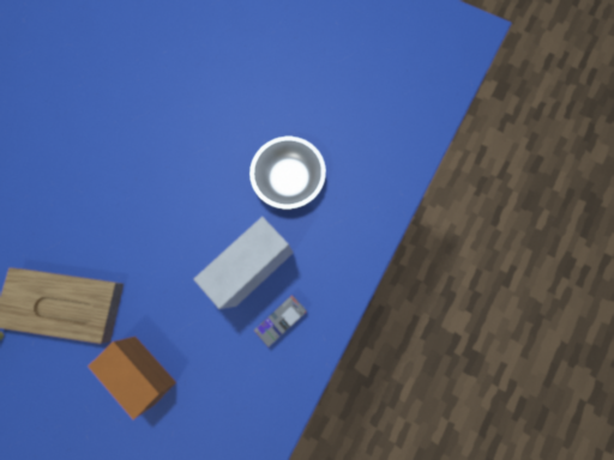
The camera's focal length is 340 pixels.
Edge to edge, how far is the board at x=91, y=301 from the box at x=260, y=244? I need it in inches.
4.4
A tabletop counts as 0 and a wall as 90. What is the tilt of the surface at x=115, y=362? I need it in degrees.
0
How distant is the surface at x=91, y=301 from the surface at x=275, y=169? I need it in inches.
10.4
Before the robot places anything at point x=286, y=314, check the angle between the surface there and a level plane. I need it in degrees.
0
